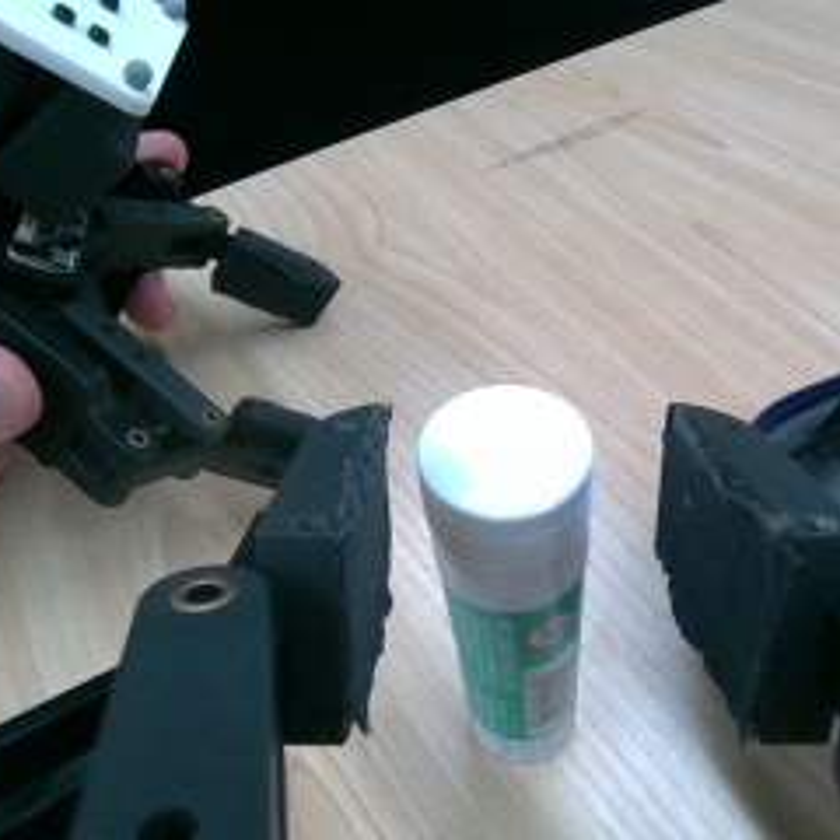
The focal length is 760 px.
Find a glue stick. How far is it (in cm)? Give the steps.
Position in the image: (512, 579)
Edges: (439, 574), (582, 574)
Size in the image = 582 - 439 = 143 px
Real size ≈ 1.8 cm
Depth = focal length × real size / size in the image = 760 × 1.8 / 143 = 9.6 cm
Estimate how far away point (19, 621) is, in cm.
20.9
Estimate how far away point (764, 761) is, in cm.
16.7
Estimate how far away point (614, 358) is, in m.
0.257
